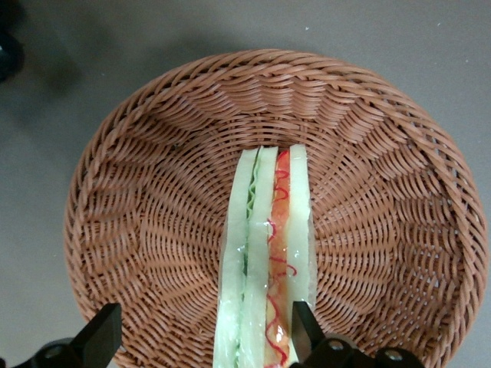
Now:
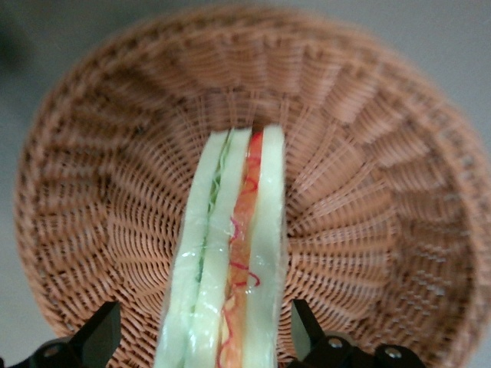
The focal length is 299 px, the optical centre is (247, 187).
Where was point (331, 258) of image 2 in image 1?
[343, 258]
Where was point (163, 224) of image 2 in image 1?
[194, 230]
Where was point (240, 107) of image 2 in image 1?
[266, 128]
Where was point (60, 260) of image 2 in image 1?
[100, 263]
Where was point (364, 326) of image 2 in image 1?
[370, 320]
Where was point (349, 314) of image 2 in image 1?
[357, 309]
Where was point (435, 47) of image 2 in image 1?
[425, 82]
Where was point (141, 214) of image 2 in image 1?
[173, 221]
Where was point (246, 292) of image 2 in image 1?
[286, 280]
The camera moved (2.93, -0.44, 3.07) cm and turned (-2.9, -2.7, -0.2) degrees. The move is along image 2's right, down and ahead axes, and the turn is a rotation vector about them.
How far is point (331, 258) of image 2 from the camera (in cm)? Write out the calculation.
Match in image 1: (343, 258)
Lens distortion: small
Without the rotation = (343, 258) rotated by (2.9, 2.7, 0.2) degrees = (357, 244)
Shift in x = 357 - 331 = 26 px
Pixels from centre = 357 - 247 = 110 px
Depth = (focal length * move right - pixels from centre * move ahead) / shift = (299 * 2.93 - 110 * 3.07) / 26 = (876.07 - 337.7) / 26 = 538.37 / 26 = 20.7 cm
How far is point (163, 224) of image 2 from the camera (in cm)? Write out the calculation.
Match in image 1: (194, 230)
Lens distortion: small
Without the rotation = (194, 230) rotated by (2.9, 2.7, 0.2) degrees = (209, 214)
Shift in x = 209 - 163 = 46 px
Pixels from centre = 209 - 247 = -38 px
Depth = (focal length * move right - pixels from centre * move ahead) / shift = (299 * 2.93 - (-38) * 3.07) / 46 = (876.07 - (-116.66)) / 46 = 992.73 / 46 = 21.6 cm
